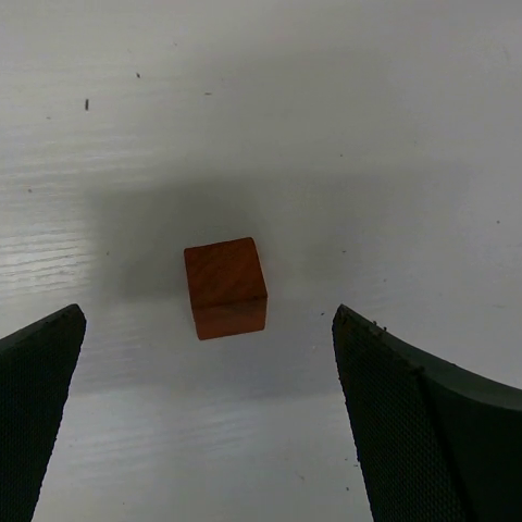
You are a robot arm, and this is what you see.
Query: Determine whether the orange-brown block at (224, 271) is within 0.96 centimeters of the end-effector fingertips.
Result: No
